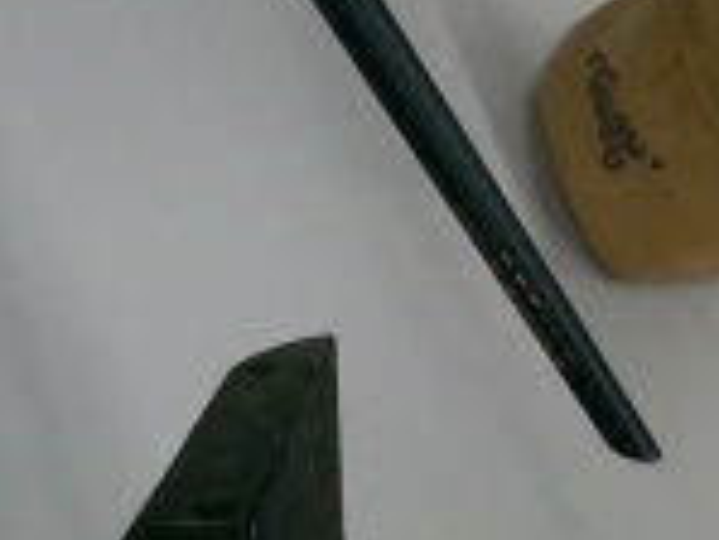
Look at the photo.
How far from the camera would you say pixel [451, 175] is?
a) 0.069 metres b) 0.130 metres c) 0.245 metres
b
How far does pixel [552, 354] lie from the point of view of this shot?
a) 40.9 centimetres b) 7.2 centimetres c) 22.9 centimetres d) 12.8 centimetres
d
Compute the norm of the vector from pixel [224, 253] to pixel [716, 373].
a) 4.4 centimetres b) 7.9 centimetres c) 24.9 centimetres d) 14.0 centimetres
d
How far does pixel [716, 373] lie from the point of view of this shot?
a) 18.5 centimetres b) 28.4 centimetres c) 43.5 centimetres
b
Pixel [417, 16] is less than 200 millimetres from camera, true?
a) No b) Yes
a
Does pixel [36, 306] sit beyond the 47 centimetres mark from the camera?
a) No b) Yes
a
